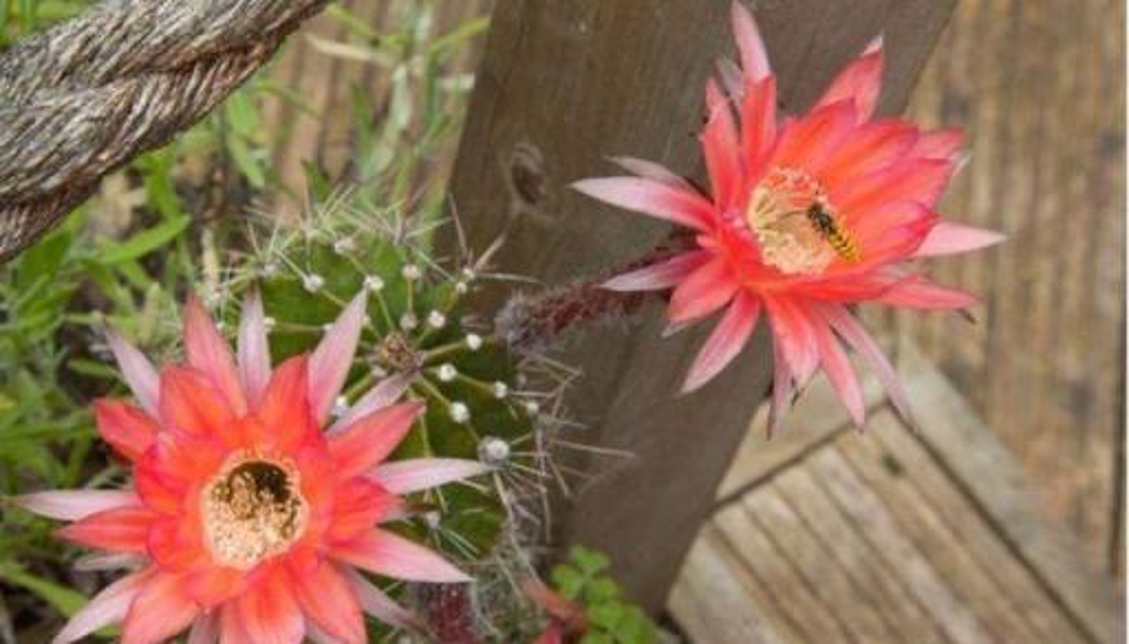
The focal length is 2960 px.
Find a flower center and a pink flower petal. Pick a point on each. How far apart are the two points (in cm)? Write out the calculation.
Flower center: pixel (252, 510), depth ≈ 50.4 cm
Pink flower petal: pixel (651, 199), depth ≈ 49.6 cm
Offset in the image plane ≈ 8.6 cm
Depth offset = 50.4 − 49.6 = 0.8 cm
Total distance = √(offset in the image plane² + depth offset²) = √(8.6² + 0.8²) = 8.6 cm
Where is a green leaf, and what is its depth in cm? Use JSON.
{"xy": [142, 243], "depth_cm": 71.2}
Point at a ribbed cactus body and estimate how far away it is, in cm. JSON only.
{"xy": [411, 351], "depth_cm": 54.7}
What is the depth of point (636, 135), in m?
0.57
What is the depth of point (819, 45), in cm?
56.5
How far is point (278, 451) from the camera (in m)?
0.49
